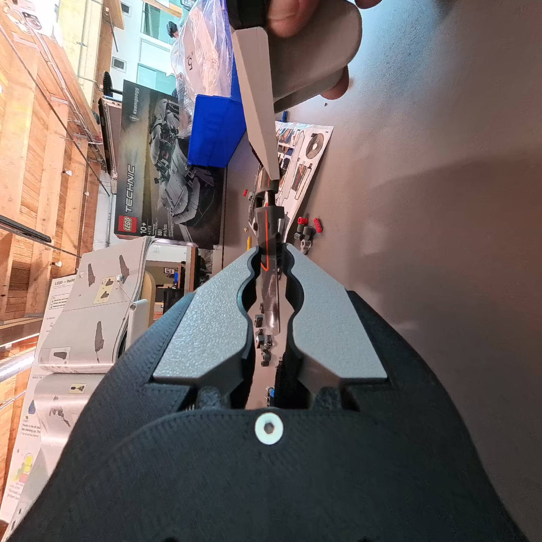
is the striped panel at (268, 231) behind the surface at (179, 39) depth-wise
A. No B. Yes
A. No

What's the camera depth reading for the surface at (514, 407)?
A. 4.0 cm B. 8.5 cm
B. 8.5 cm

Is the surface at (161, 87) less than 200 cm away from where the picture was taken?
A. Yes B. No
B. No

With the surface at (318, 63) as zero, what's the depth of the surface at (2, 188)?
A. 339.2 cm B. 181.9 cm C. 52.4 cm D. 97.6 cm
A. 339.2 cm

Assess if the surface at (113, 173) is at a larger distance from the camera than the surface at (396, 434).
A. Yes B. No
A. Yes

